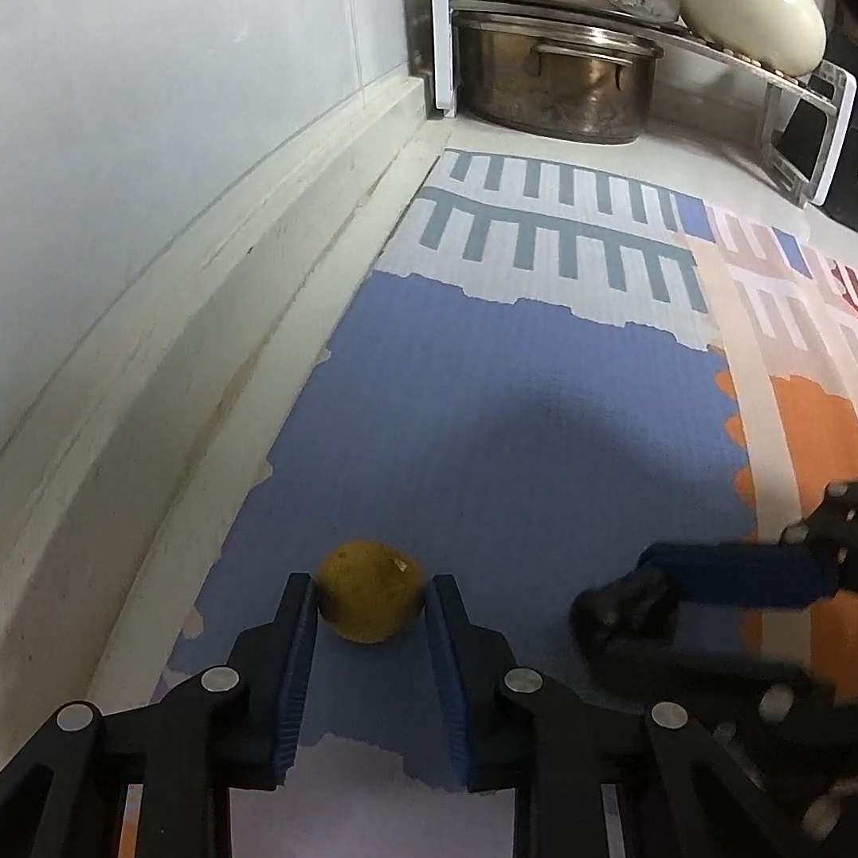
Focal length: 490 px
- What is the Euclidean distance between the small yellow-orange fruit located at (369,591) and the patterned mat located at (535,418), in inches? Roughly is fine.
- 4 inches
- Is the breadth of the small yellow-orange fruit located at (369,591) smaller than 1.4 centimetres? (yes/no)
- no
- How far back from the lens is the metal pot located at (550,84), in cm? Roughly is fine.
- 29 centimetres
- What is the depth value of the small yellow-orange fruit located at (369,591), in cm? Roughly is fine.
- 12 centimetres
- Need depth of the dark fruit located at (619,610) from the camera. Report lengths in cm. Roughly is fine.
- 11 centimetres
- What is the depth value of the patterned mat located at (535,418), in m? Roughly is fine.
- 0.17 metres
